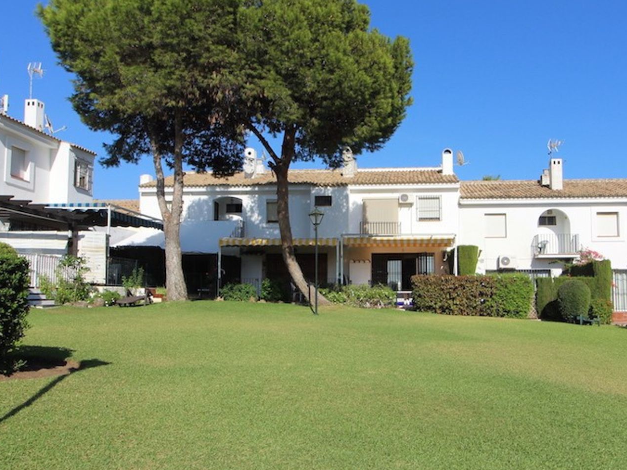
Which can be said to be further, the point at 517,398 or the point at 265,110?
the point at 265,110

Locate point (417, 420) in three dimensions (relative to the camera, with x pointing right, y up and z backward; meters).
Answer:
(0.99, -1.76, -5.39)

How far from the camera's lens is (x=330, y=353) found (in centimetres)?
947

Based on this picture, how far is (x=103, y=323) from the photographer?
13.4m

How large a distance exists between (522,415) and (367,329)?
8.47 m

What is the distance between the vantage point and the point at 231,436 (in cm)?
478

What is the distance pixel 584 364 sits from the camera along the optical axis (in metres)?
9.41

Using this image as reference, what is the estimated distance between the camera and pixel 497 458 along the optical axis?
431 cm

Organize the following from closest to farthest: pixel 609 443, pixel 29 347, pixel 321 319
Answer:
pixel 609 443 → pixel 29 347 → pixel 321 319

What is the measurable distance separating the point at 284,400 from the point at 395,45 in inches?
702

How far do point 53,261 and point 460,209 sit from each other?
19726 mm

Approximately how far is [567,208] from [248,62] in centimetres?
1897

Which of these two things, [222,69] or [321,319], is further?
[222,69]

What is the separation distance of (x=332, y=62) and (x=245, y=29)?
3.09 m

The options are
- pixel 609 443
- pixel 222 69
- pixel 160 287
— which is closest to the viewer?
pixel 609 443

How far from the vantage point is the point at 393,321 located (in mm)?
16490

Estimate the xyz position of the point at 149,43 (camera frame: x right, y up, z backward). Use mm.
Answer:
(-5288, 6193, -19686)

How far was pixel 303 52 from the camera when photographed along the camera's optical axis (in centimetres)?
1900

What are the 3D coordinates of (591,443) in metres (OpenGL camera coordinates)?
(2.37, -1.77, -4.71)

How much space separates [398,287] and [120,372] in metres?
22.6

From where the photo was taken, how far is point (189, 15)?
19.2 m

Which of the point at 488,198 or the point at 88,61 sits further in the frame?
the point at 488,198

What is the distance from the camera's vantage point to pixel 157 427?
496cm
